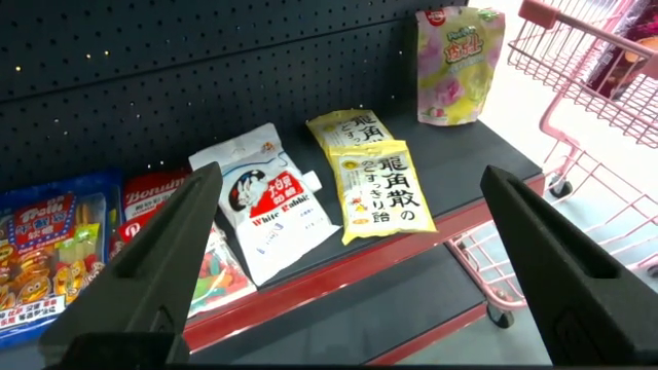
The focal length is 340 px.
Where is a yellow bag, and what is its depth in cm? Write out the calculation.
Location: (380, 193)
Endpoints: (338, 195), (419, 183)
Size in the image = sqrt((419 - 338)^2 + (195 - 183)^2) = 82 px
Real size ≈ 12.7 cm
Distance from the camera = focal length * real size / size in the image = 340 * 12.7 / 82 = 52.7 cm
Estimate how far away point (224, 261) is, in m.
0.43
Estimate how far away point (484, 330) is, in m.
0.91
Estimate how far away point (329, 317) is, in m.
0.80
